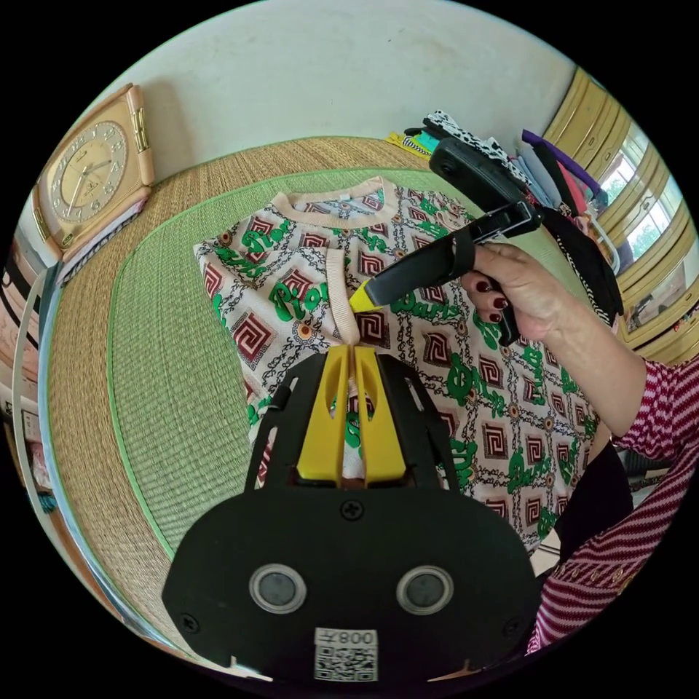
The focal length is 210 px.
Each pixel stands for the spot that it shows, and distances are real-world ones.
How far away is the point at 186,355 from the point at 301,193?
0.32 meters

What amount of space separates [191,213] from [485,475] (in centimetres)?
57.7

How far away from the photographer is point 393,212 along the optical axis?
0.29 metres

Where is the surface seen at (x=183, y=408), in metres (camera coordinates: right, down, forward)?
(-0.166, 0.052, 0.156)

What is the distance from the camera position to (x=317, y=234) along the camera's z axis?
24.6 cm

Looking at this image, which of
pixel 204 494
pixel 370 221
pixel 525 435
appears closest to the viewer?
pixel 204 494

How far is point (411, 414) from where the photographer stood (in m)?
0.08

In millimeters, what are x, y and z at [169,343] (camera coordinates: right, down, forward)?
(-203, -14, 173)

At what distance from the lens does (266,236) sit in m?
0.23

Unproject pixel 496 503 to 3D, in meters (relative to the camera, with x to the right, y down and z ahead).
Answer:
(0.166, 0.169, 0.162)

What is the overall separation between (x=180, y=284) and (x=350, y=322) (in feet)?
0.74

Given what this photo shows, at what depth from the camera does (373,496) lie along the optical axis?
0.05 metres

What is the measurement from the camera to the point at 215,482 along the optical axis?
14.0 cm

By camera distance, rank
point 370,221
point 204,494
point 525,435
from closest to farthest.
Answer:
point 204,494 < point 525,435 < point 370,221

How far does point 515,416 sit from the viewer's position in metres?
0.21

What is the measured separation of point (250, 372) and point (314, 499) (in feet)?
0.51

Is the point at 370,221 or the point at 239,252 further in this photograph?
the point at 370,221

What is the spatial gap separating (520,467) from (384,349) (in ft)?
0.77

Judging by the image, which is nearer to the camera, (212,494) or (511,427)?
(212,494)

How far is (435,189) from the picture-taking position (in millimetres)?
382

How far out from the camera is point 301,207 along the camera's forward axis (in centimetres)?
26.1

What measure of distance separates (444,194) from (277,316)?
0.52 m
